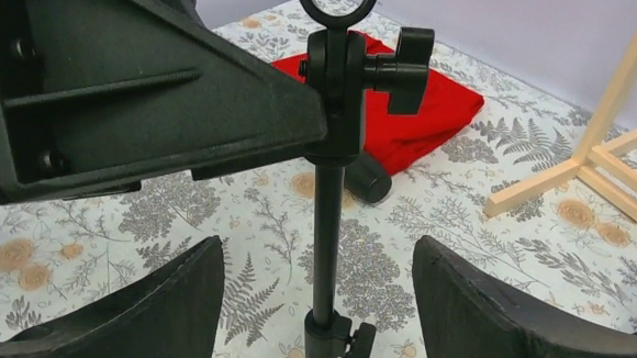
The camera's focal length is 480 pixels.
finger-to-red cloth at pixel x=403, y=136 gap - 0.40m
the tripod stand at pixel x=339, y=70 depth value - 0.13m
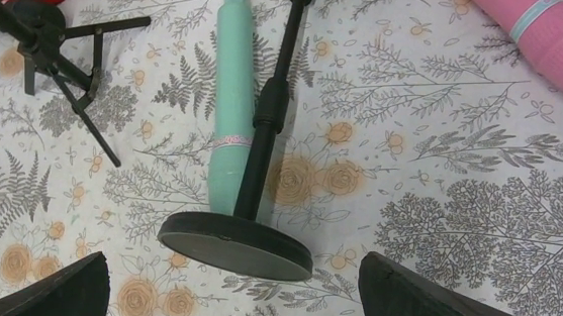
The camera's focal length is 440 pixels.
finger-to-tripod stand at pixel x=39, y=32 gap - 0.32m
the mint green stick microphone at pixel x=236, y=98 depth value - 0.36m
